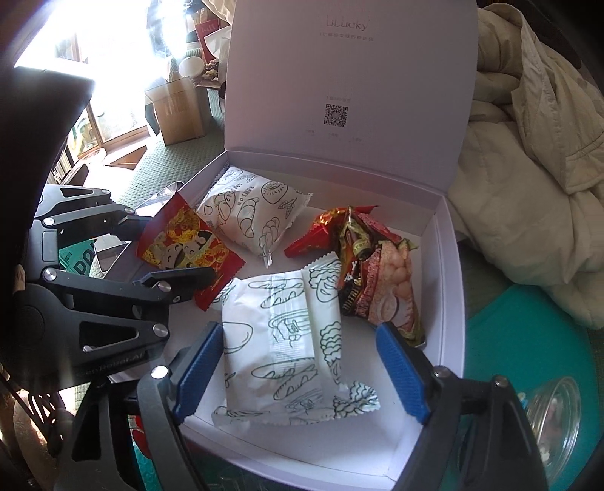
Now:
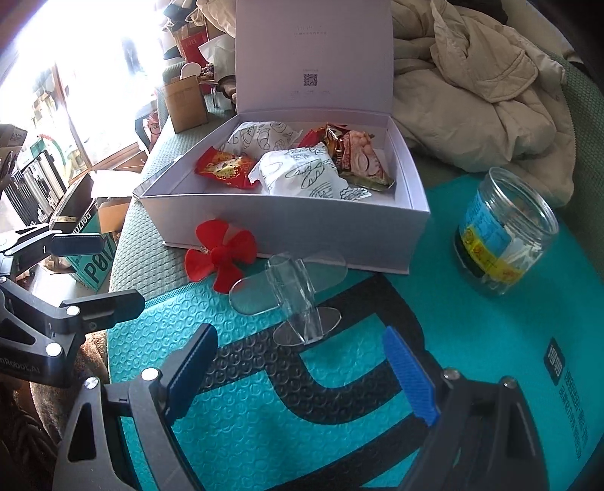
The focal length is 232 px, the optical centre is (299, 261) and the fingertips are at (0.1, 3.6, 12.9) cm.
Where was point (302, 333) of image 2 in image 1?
out of view
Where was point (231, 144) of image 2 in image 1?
[202, 214]
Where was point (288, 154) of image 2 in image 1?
[267, 301]
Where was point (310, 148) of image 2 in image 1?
[310, 273]
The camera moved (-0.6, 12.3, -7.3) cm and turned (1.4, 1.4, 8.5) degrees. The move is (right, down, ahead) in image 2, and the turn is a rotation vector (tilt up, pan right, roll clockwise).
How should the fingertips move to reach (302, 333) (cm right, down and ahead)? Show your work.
Same point in image 1: out of view, so can't triangulate
Estimated depth ≈ 13.5 cm
Right of the camera = (x − centre x) × depth / focal length = (302 − 299) × 13.5 / 232 = 0.2 cm
Down from the camera = (y − centre y) × depth / focal length = (333 − 261) × 13.5 / 232 = 4.2 cm
From the fingertips = (right, down, depth) − fingertips = (0.2, 4.2, 13.5) − (0.1, 3.6, 12.9) = (0.1, 0.6, 0.6) cm
Is that point where the fingertips would close? yes
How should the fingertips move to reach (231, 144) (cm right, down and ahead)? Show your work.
Same point in image 1: (202, 214)
Lens distortion: too large to triangulate
Estimated depth ≈ 25.2 cm
Right of the camera ≈ -8.5 cm
Down from the camera ≈ -14.5 cm
From the fingertips = (right, down, depth) − fingertips = (-8.5, -14.5, 25.2) − (0.1, 3.6, 12.9) = (-8.6, -18.1, 12.3) cm
Is that point where the fingertips would close? no
